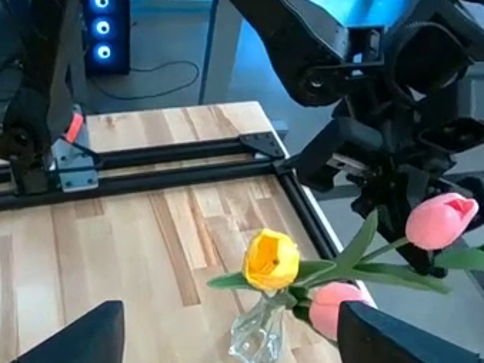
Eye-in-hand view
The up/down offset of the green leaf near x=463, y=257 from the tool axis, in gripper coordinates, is 64 mm down.
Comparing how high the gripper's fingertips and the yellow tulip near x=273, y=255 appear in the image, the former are lower.
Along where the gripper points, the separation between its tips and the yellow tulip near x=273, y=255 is 147 mm.
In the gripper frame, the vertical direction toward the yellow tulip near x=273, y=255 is down.
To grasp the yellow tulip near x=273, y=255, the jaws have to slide right.
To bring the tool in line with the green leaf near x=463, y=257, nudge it right.
